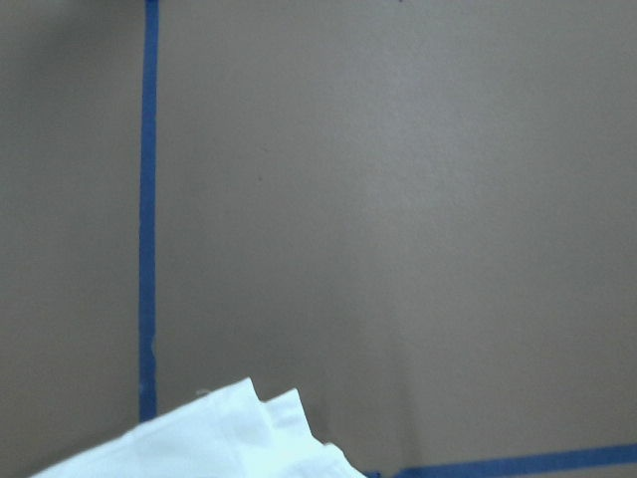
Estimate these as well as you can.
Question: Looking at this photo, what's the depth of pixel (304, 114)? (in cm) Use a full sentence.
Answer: The depth of pixel (304, 114) is 31.9 centimetres.

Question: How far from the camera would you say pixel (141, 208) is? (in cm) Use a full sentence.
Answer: The estimated depth of pixel (141, 208) from the camera is 30.0 centimetres.

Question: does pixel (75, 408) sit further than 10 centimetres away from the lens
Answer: yes

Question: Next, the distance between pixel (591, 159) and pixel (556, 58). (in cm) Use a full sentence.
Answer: Pixel (591, 159) and pixel (556, 58) are 8.2 centimetres apart.

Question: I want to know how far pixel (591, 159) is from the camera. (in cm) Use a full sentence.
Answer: From the viewpoint of this photo, pixel (591, 159) is 30.6 centimetres away.

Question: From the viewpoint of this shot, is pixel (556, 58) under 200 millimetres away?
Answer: no

